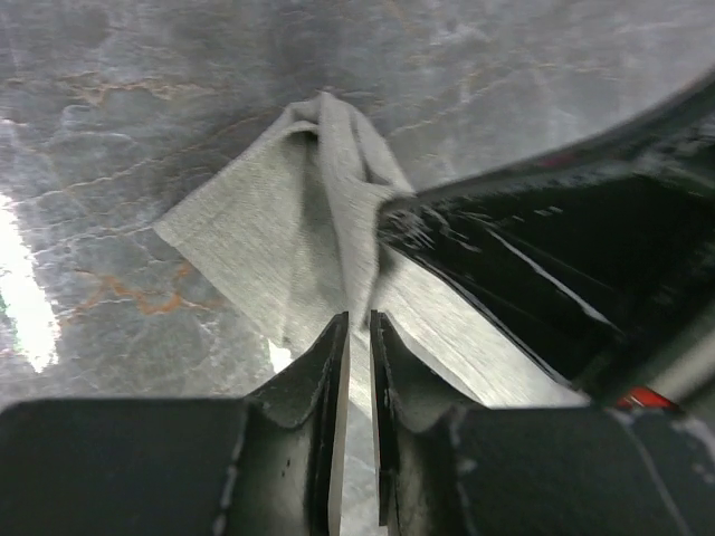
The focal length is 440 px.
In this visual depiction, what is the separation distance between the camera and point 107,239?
6.58 inches

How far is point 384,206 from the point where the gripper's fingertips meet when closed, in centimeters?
4.1

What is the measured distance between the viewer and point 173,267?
181 mm

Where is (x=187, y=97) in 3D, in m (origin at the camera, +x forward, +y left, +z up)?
(0.167, 0.068, 0.066)

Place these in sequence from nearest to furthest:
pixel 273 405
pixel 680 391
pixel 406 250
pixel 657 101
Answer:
1. pixel 273 405
2. pixel 680 391
3. pixel 406 250
4. pixel 657 101

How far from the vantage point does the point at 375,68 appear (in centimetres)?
19.9

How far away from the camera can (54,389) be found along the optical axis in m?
0.172

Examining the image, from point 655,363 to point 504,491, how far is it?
86 mm

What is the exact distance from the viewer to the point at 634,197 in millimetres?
98

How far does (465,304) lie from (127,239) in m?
0.162

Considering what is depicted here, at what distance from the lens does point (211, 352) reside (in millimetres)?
198

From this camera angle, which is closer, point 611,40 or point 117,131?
point 117,131

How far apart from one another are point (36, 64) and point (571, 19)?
10.16 inches

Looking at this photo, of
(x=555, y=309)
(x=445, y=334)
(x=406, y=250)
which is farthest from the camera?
(x=445, y=334)

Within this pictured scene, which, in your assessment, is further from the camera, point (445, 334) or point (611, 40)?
point (611, 40)

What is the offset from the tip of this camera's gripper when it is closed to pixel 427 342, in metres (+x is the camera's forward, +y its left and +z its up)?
(0.083, -0.035, -0.020)

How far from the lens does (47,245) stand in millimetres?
158

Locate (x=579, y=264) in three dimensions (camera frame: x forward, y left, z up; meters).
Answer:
(0.114, -0.056, 0.001)

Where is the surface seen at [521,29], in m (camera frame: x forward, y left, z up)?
(0.230, -0.083, 0.128)

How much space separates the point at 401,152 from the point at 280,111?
0.063 metres

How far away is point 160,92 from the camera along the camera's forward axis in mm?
163

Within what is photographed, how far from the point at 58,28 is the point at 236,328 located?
12.9 cm

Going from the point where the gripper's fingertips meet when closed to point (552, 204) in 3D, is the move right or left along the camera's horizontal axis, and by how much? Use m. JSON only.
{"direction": "right", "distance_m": 0.050}

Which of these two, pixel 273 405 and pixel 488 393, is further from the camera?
pixel 488 393

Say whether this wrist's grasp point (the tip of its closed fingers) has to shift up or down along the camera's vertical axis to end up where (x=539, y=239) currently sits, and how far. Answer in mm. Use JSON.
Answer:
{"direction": "up", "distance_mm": 27}

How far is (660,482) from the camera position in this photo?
0.031 meters

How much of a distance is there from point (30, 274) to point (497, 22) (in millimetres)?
238
